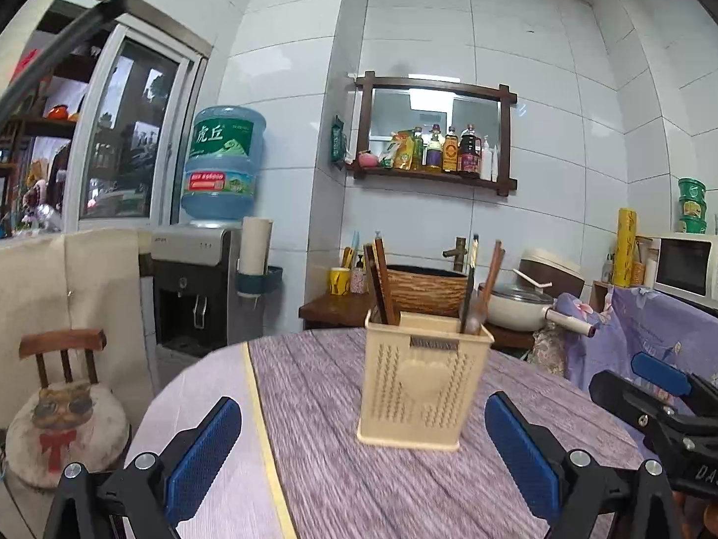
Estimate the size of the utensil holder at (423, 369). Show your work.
Real size ~ 16.7 cm
Edge pixels: (416, 448), (431, 315)
Apparent size = sqrt((431 - 416)**2 + (448 - 315)**2) = 134 px
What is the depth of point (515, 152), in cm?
114.1
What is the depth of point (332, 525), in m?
0.22
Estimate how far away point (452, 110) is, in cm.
115.2
